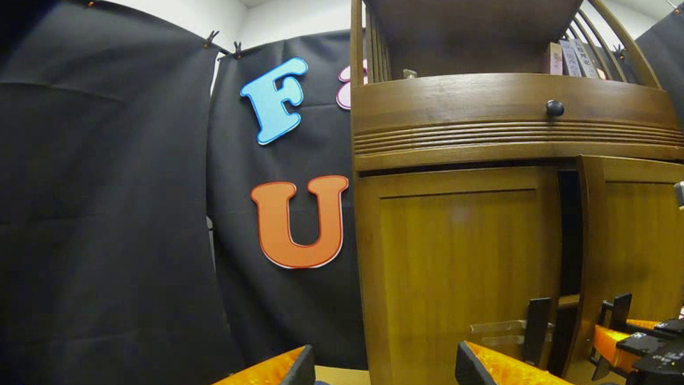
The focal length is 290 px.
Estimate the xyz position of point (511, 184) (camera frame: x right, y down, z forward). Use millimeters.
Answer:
(205, -16, 300)

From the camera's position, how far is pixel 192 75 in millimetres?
776

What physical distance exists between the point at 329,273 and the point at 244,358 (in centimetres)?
51.3

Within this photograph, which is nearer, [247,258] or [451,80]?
[451,80]

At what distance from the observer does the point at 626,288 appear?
21.0cm

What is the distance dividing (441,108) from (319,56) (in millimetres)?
741

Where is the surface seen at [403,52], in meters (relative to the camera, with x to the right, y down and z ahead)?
(0.157, -0.473, 0.730)

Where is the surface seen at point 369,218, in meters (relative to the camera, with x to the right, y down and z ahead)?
(0.034, 0.036, 0.351)

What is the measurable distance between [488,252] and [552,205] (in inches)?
4.31

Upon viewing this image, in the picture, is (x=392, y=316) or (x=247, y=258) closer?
(x=392, y=316)

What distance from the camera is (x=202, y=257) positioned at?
741 mm

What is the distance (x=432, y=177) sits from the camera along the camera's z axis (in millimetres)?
331

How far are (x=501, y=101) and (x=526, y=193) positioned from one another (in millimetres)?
142

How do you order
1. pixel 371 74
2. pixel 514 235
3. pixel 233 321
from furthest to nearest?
1. pixel 233 321
2. pixel 371 74
3. pixel 514 235

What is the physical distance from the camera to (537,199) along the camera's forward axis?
0.948 feet

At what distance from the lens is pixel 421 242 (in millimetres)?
330

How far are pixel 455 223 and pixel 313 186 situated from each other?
1.840 ft

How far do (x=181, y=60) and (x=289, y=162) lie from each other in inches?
22.28

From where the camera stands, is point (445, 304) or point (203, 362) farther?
point (203, 362)

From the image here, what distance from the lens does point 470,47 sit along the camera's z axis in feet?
2.202

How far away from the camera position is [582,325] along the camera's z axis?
0.217 meters

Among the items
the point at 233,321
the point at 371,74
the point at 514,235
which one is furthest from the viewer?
the point at 233,321

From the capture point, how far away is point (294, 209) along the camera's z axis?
846 mm
